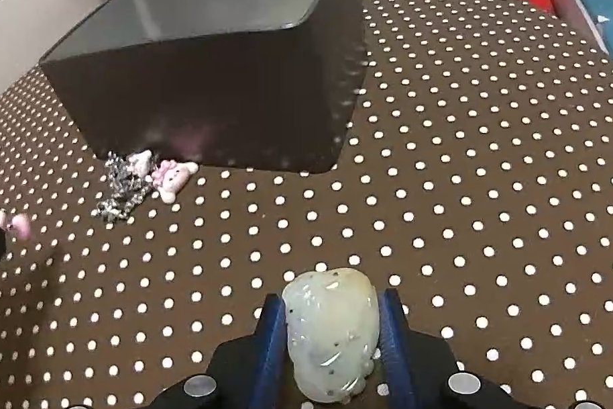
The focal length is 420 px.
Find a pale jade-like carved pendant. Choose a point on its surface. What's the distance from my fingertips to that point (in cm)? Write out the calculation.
Where the fingertips would meet: pixel (331, 323), depth ≈ 12.9 cm
Pale jade-like carved pendant: pixel (332, 340), depth ≈ 11.4 cm
Ahead = object depth - fingertip depth = 11.4 - 12.9 = -1.5 cm
Right of the fingertips ≈ 0.0 cm
Down from the fingertips ≈ 0.1 cm
Distance = √(ahead² + right² + down²) = √((-1.5)² + 0.0² + 0.1²) = 1.5 cm
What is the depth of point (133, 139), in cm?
18.8
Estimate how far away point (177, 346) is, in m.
0.14
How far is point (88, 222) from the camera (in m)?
0.18
